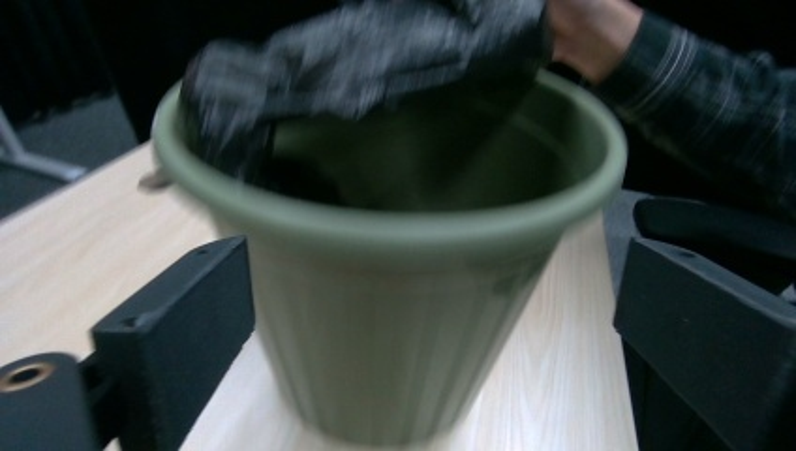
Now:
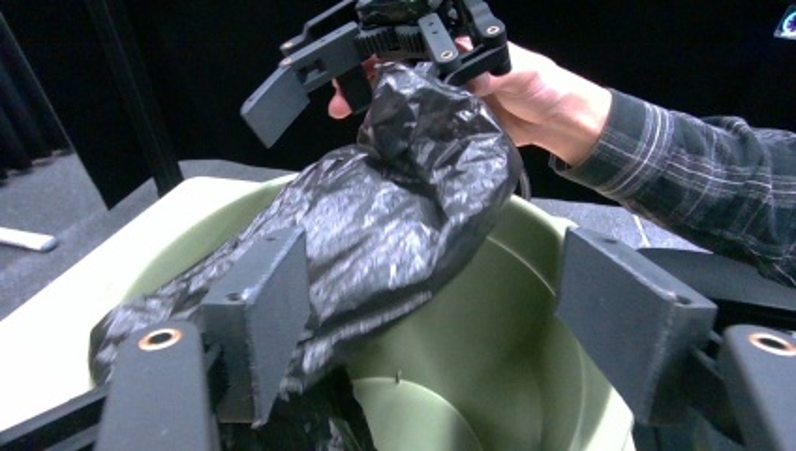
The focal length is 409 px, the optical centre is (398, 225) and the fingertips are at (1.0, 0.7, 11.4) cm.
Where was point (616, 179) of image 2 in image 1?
[637, 96]
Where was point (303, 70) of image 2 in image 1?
out of view
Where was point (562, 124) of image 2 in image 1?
[594, 35]
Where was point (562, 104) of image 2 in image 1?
[596, 13]
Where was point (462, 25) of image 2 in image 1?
out of view
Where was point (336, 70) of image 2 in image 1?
out of view
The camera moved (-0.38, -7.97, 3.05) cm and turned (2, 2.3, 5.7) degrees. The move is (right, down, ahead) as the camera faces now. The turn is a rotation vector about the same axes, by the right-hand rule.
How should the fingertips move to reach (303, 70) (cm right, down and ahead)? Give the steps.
Same point in image 1: out of view, so can't triangulate
Depth ≈ 22.1 cm
Right of the camera = (x - centre x) * depth / focal length = (303 - 398) * 22.1 / 409 = -5.1 cm
Down from the camera = (y - centre y) * depth / focal length = (70 - 225) * 22.1 / 409 = -8.4 cm
Offset = (right, down, depth) - fingertips = (-5.1, -8.4, 22.1) - (1.0, 0.7, 11.4) = (-6.1, -9.1, 10.7) cm
Between the fingers? no
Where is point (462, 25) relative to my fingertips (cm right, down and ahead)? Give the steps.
Same point in image 1: out of view, so can't triangulate
Depth ≈ 21.0 cm
Right of the camera = (x - centre x) * depth / focal length = (462 - 398) * 21.0 / 409 = 3.3 cm
Down from the camera = (y - centre y) * depth / focal length = (25 - 225) * 21.0 / 409 = -10.3 cm
Offset = (right, down, depth) - fingertips = (3.3, -10.3, 21.0) - (1.0, 0.7, 11.4) = (2.3, -11.0, 9.6) cm
Between the fingers? no
